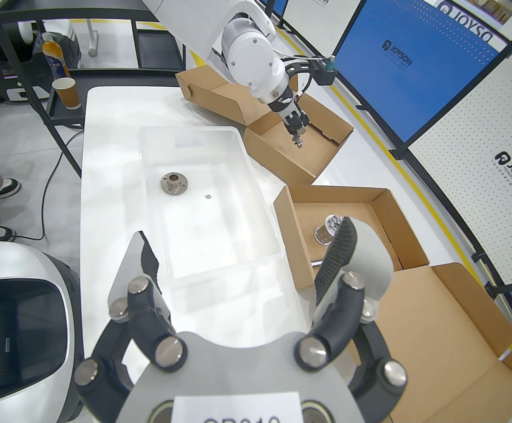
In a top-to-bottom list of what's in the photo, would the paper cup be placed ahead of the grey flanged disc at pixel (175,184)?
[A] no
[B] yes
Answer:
B
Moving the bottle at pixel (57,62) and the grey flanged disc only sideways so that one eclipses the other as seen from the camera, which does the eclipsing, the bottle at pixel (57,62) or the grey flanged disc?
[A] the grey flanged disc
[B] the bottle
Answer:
A
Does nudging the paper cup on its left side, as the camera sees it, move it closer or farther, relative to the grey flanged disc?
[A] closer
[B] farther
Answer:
A
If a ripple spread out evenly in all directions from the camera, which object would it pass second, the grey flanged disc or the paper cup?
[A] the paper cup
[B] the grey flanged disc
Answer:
A
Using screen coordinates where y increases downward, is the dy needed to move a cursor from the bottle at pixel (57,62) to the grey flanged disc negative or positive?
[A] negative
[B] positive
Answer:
B
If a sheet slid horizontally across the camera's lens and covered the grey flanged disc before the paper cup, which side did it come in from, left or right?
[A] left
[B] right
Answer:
B
